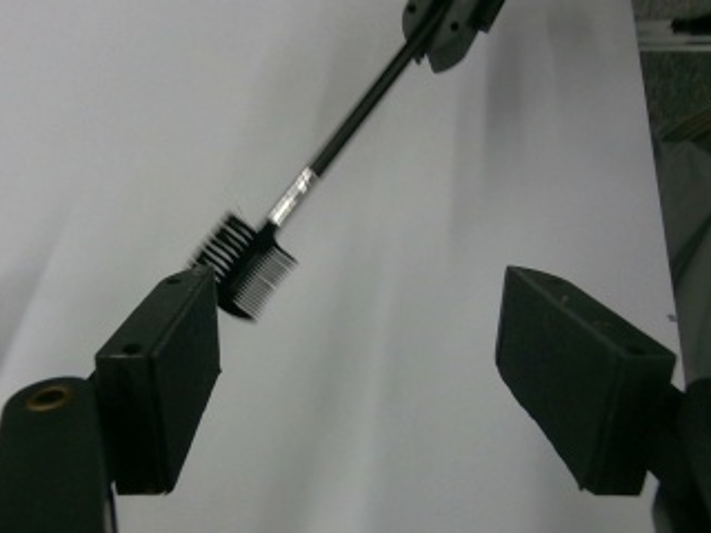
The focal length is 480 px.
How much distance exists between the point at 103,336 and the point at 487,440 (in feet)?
0.569

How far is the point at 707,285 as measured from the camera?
26.5cm

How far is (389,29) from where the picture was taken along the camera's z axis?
11.81 inches

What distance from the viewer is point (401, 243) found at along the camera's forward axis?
23.1 cm

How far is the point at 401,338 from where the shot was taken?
20.8 centimetres

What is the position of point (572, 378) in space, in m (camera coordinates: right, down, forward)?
(0.034, 0.018, 0.079)

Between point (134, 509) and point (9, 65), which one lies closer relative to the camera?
point (134, 509)

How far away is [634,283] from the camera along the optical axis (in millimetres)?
214

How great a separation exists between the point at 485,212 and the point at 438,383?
87 millimetres

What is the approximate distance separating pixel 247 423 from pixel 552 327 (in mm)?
145

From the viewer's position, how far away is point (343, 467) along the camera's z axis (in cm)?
18.5

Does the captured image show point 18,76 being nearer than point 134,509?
No

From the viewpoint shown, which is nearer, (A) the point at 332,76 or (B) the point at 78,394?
(B) the point at 78,394

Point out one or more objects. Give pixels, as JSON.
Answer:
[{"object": "brush", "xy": [294, 205]}]

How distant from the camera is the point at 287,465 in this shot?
0.611ft

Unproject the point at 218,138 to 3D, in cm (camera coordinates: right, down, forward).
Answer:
(-7.8, -7.3, 26.8)

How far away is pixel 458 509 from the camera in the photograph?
0.177 m

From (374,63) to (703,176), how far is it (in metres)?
0.208
